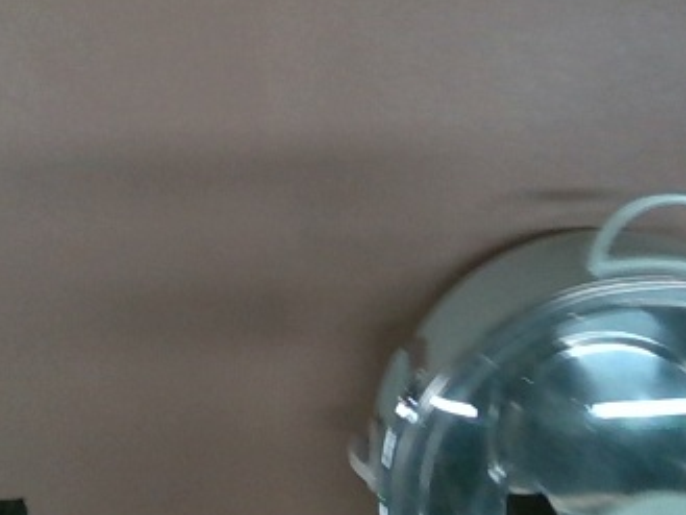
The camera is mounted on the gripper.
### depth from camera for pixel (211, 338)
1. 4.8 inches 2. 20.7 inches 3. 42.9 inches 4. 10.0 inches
2

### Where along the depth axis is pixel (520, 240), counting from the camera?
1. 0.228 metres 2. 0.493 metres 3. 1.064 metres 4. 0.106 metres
2

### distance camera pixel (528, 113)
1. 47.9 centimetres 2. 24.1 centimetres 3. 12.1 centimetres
1

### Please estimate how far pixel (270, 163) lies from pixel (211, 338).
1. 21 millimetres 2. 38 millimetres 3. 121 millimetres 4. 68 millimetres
3

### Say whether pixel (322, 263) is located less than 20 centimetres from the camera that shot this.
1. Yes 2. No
2

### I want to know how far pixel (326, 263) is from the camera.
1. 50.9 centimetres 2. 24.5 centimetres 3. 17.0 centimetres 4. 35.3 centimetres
1

